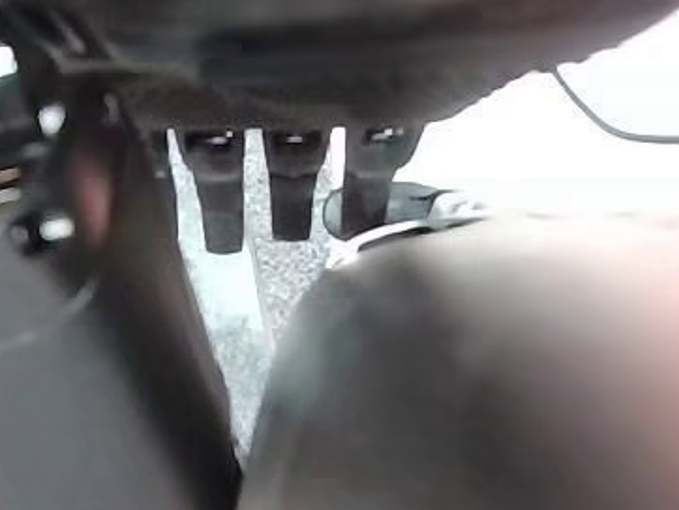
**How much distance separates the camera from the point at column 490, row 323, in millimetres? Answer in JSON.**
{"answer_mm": 79}

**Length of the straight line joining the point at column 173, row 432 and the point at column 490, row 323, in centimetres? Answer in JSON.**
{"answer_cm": 4.4}

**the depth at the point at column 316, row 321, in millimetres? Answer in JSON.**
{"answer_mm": 93}

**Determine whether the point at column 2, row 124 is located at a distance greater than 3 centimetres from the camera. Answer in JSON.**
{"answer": true}

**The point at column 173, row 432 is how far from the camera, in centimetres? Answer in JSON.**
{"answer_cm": 6.9}

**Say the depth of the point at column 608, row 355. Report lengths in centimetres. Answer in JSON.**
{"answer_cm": 7.3}

